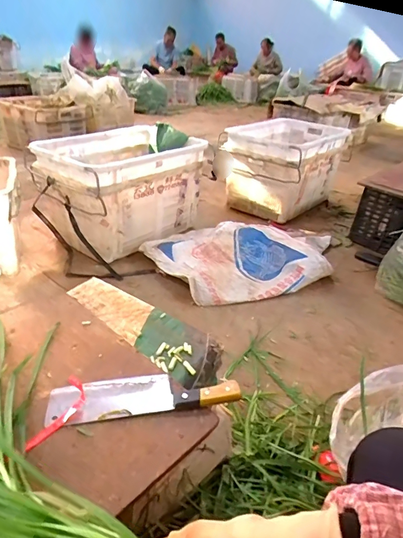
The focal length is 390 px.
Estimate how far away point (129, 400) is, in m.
0.56
